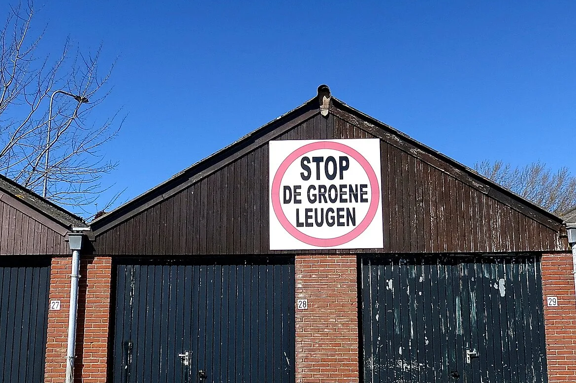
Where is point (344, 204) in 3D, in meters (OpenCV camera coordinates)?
(0.94, 0.23, 9.91)

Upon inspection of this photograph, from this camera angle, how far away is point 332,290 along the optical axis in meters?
9.60

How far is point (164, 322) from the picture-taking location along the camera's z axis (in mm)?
9765

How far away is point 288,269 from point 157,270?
2.17m

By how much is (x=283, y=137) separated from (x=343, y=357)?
148 inches

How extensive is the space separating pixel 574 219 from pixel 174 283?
7.18 meters

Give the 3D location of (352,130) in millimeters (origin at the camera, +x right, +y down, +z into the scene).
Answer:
(1103, -1028, 10177)

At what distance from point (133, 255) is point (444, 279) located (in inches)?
202

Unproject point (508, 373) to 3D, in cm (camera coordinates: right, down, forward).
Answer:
(352, 291, 938)

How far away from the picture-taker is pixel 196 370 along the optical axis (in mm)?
9549

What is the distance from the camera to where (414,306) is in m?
9.68

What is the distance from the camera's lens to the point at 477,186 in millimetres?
9868

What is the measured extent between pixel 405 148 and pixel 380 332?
309 cm

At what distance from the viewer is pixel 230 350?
962cm

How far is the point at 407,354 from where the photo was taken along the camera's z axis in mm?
9504

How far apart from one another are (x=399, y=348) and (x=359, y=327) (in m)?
0.71

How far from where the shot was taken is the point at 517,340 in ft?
31.1

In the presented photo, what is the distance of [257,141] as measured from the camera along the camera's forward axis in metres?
10.2
